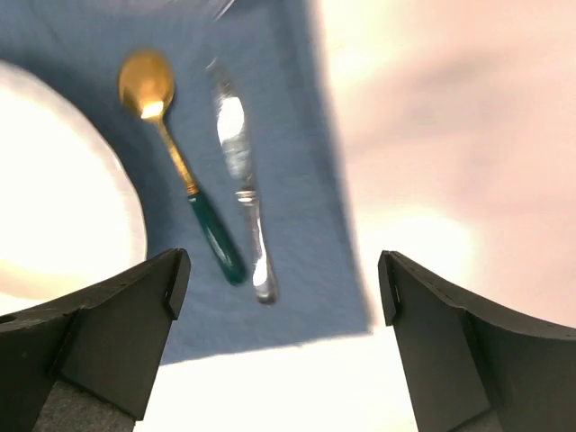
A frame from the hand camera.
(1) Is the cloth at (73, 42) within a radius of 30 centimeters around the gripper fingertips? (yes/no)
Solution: Yes
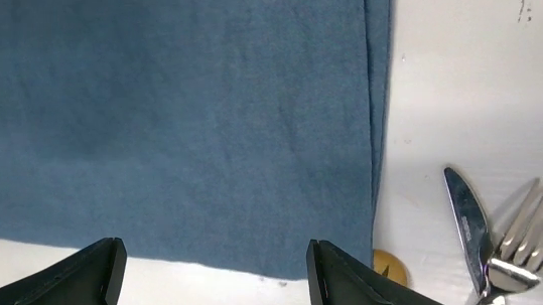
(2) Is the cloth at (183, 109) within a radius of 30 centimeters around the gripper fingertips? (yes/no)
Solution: Yes
